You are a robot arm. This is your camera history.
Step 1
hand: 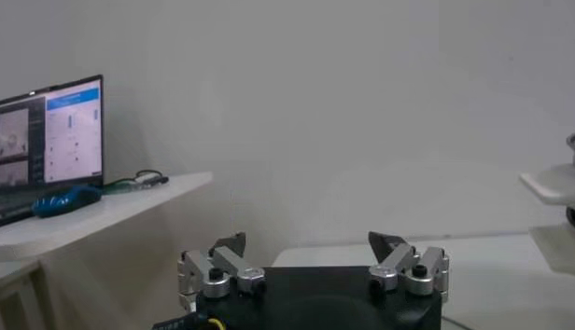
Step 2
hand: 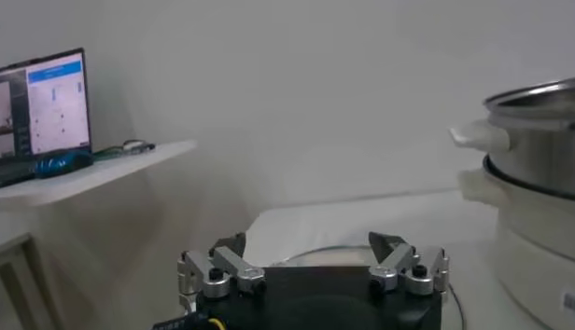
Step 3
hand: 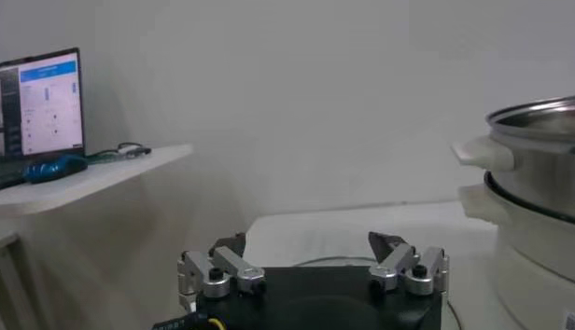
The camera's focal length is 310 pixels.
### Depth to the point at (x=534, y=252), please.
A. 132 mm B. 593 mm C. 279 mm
C. 279 mm

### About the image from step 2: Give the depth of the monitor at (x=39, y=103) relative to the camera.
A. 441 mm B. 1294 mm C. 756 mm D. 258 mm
C. 756 mm

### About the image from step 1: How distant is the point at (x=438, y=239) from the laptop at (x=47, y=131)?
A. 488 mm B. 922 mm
B. 922 mm

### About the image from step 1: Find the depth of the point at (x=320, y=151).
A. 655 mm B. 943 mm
A. 655 mm

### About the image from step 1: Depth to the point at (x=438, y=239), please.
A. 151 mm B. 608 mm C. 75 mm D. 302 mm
B. 608 mm

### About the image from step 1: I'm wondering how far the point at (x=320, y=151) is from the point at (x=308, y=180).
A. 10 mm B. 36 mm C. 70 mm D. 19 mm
C. 70 mm

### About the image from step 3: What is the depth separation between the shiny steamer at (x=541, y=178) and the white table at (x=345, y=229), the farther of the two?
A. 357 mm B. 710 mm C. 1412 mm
A. 357 mm

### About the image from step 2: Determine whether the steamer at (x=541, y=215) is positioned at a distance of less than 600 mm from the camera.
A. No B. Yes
B. Yes

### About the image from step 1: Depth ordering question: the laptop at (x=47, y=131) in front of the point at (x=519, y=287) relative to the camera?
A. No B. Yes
A. No

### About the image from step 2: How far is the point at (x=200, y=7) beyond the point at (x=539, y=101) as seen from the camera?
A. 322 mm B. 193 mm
A. 322 mm

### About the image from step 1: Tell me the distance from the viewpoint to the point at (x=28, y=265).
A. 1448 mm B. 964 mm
B. 964 mm

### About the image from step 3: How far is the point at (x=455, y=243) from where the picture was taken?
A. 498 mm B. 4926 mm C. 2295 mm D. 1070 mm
A. 498 mm

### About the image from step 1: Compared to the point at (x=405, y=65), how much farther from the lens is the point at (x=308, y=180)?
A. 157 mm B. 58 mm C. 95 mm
C. 95 mm

